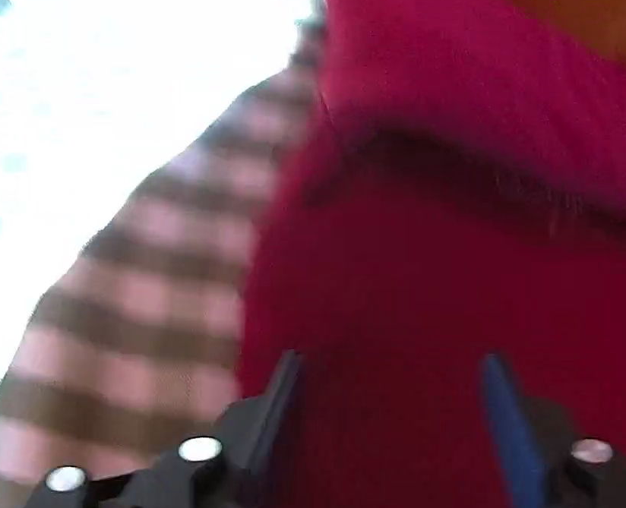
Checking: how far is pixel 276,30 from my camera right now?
8.7 inches
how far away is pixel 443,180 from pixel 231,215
3.7 inches
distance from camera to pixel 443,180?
7.8 inches
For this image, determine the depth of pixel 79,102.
6.7 inches
